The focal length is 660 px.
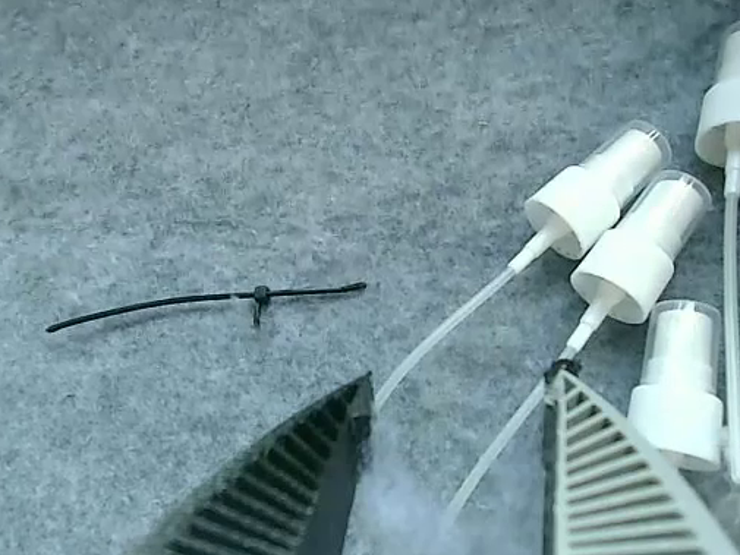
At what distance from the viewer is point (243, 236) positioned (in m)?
0.230

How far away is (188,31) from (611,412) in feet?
0.745

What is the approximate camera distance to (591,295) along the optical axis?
184mm

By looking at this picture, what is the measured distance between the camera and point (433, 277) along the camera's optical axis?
208 millimetres

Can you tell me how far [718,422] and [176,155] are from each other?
7.77 inches

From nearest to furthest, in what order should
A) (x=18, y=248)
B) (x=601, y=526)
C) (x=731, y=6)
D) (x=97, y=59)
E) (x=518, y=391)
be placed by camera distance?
(x=601, y=526), (x=518, y=391), (x=731, y=6), (x=18, y=248), (x=97, y=59)

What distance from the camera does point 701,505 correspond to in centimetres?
8.9

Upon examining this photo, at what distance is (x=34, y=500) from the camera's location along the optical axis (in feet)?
0.699

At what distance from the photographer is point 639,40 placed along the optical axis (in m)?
0.220

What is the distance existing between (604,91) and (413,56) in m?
0.067

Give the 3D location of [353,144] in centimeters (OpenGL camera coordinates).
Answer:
(-0.6, 4.6, -23.2)

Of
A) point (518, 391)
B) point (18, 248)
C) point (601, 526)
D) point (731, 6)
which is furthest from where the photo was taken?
point (18, 248)

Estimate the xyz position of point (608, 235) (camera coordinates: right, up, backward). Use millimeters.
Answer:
(66, 12, -182)

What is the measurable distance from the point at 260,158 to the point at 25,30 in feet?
0.442

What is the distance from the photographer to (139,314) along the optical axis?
22.8 cm

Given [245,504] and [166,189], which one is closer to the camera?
[245,504]

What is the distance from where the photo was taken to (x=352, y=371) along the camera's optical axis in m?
0.203

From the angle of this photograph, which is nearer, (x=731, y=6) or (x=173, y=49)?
(x=731, y=6)

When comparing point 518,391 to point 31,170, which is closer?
point 518,391

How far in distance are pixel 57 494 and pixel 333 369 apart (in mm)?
97

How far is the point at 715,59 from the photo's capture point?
0.212 meters

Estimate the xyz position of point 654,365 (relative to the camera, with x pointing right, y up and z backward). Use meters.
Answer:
(0.074, -0.023, -0.171)

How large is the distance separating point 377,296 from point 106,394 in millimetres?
95
